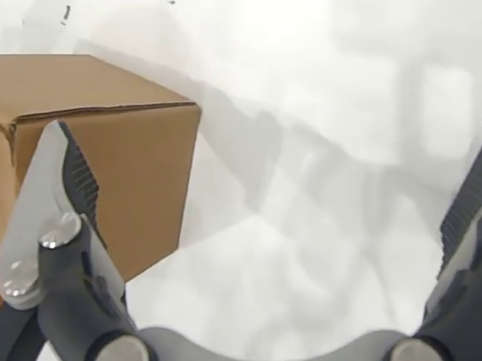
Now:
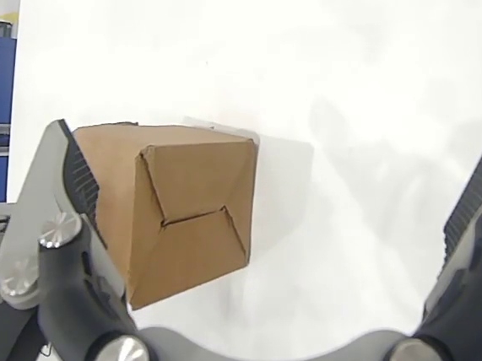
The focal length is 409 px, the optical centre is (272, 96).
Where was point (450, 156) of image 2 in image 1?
out of view
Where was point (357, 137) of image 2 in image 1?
[461, 33]
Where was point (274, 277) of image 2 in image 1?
[271, 224]
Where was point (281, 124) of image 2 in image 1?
[312, 0]
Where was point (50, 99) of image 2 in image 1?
out of view
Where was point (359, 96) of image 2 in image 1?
out of view
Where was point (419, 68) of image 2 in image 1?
out of view
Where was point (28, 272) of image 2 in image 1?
on the gripper
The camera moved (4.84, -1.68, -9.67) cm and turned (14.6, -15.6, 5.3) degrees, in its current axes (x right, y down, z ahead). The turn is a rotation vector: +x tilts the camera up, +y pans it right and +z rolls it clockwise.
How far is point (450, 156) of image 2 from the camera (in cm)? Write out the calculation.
In image 1: out of view, so can't triangulate
Depth ≈ 17.5 cm
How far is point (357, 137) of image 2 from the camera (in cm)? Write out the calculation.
In image 1: (461, 33)
Lens distortion: small
Corrected for the turn = (461, 33) rotated by (-14.6, 15.6, -5.3) degrees = (613, 110)
Disparity in x = 613 - 357 = 256 px
Pixels from centre = 613 - 272 = 341 px
Depth = (focal length * move right - pixels from centre * move ahead) / disparity = (409 * 4.84 - 341 * (-9.67)) / 256 = (1979.56 - (-3297.47)) / 256 = 5277.03 / 256 = 20.6 cm
